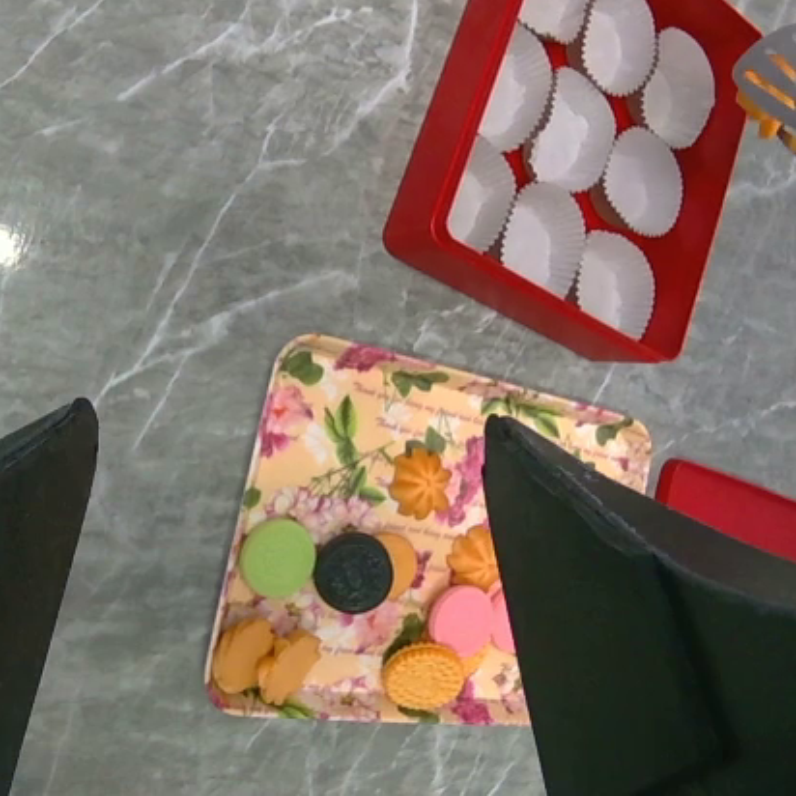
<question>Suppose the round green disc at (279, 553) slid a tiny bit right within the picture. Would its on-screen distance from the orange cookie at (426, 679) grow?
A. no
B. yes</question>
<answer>A.</answer>
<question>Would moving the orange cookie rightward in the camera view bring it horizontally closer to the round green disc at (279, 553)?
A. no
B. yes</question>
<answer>A.</answer>
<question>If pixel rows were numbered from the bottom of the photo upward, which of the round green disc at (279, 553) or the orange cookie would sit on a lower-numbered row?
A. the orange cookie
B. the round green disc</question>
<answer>A.</answer>
